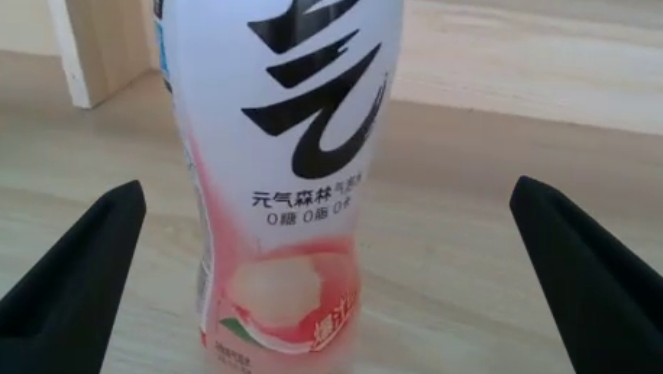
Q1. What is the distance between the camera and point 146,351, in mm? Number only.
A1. 207

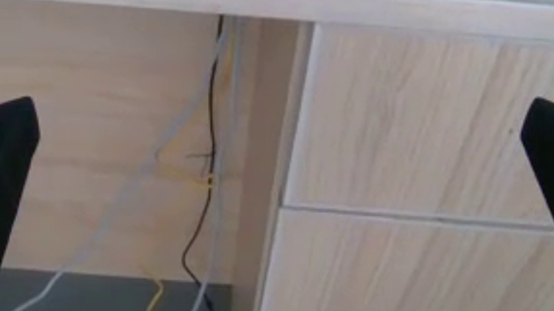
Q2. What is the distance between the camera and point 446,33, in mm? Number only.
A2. 311

